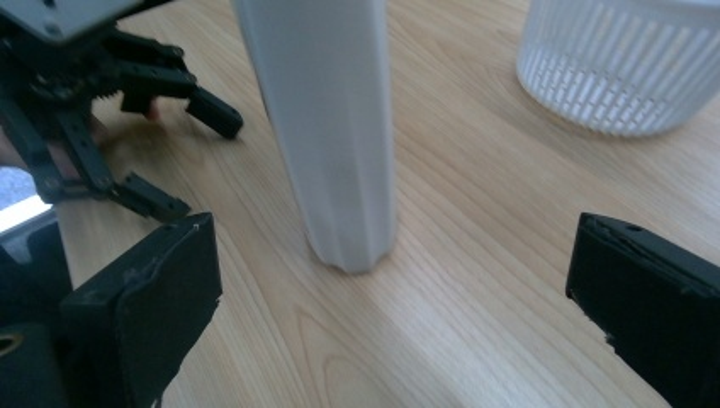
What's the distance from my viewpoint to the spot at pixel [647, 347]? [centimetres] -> 6.9 cm
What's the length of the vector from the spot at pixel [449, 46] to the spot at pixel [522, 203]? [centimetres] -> 18.2 cm
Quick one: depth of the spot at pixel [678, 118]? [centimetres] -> 22.8 cm
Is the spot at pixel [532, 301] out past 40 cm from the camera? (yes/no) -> no
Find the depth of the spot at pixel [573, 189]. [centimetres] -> 22.4 cm
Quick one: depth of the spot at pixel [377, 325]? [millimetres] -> 184 mm
